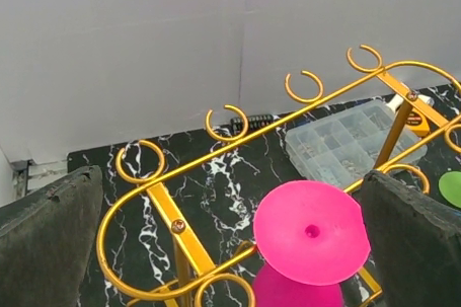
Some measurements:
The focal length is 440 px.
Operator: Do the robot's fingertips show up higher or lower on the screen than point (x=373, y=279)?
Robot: higher
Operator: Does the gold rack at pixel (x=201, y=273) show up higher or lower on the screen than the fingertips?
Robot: lower
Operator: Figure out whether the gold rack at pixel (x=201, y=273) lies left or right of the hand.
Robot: left
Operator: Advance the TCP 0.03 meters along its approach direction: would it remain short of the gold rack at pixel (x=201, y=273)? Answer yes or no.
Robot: no
